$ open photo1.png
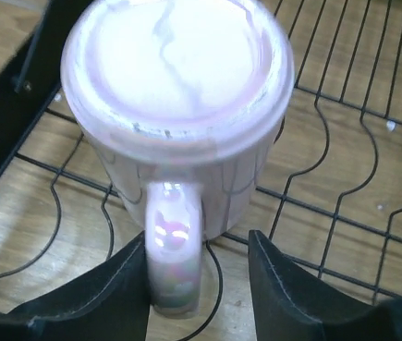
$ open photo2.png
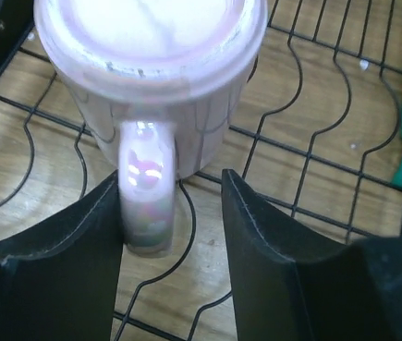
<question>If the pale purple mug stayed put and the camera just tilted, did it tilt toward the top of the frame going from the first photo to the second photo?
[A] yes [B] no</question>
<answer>[B] no</answer>
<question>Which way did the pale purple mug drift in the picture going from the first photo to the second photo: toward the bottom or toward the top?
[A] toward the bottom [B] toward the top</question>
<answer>[B] toward the top</answer>
